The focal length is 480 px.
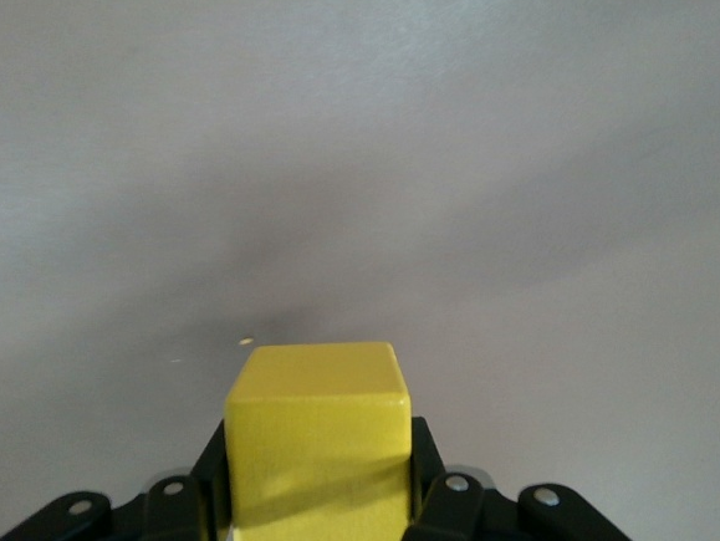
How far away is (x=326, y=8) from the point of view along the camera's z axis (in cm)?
23.5

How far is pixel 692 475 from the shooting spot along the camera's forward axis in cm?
34.7

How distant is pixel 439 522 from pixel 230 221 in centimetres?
20.6

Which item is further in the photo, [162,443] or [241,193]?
[162,443]

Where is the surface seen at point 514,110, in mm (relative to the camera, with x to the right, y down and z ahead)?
(83, -86, 257)

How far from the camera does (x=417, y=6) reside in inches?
9.36

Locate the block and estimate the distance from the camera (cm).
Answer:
(316, 443), 12.4 cm

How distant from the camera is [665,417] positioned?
0.33 meters

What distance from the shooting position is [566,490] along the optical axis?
0.355 ft

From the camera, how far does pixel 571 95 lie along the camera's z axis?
256 millimetres

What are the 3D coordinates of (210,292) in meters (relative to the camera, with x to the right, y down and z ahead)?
(-0.086, 0.013, 0.278)

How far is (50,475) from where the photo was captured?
30.9cm

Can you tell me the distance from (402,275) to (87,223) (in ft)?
0.58

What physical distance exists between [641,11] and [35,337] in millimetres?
379

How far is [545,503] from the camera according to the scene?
0.347ft

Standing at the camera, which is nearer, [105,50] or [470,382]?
[105,50]

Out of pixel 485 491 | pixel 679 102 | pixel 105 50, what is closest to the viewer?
pixel 485 491

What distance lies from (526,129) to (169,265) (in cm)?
21.2
